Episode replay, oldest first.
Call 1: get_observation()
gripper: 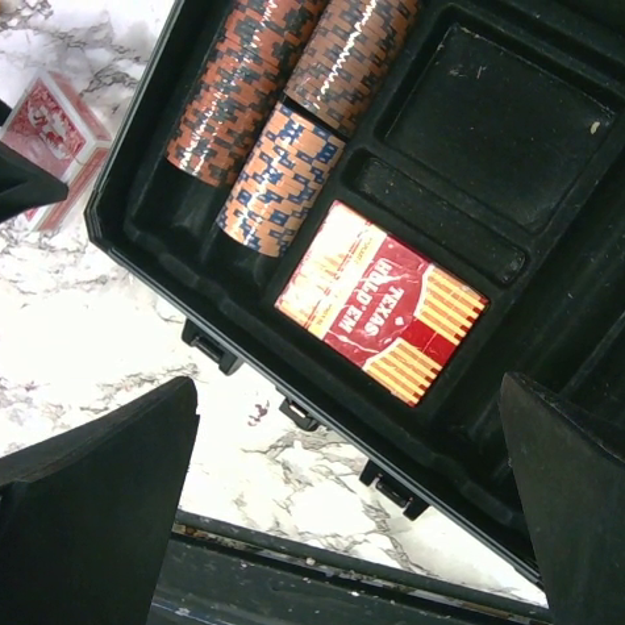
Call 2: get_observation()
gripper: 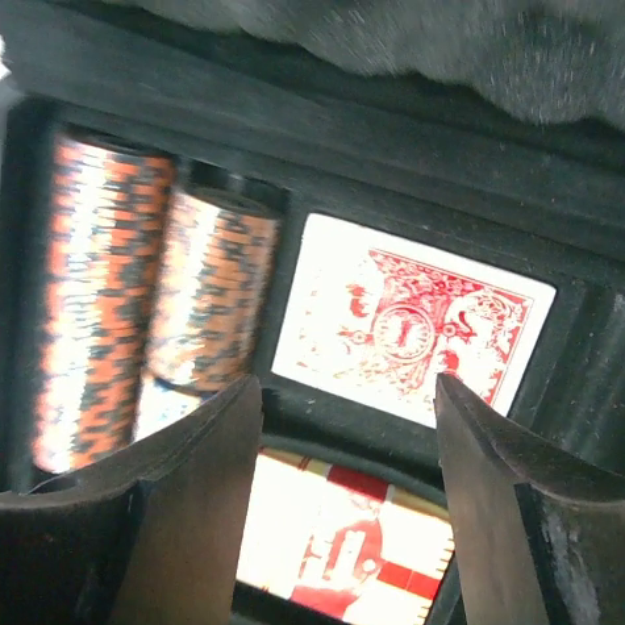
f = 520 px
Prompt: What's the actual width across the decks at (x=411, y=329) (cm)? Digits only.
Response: 9.1

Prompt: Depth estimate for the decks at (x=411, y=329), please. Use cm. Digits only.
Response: 19.0

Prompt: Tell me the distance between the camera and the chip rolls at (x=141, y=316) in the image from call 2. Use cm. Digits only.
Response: 20.2

